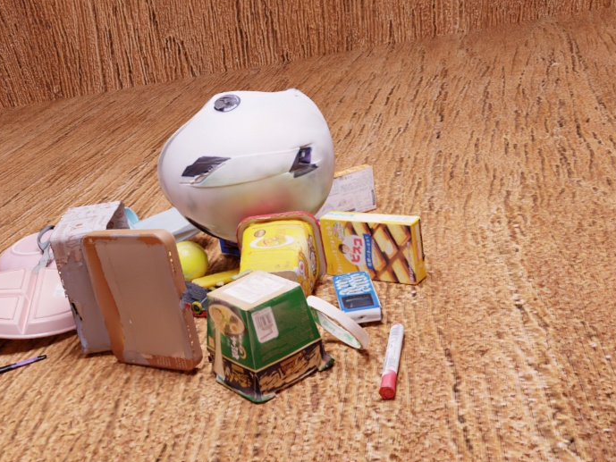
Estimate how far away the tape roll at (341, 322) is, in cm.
93.9
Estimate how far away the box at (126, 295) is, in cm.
104.4
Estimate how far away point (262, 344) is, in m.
0.880
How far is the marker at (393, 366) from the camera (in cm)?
90.4
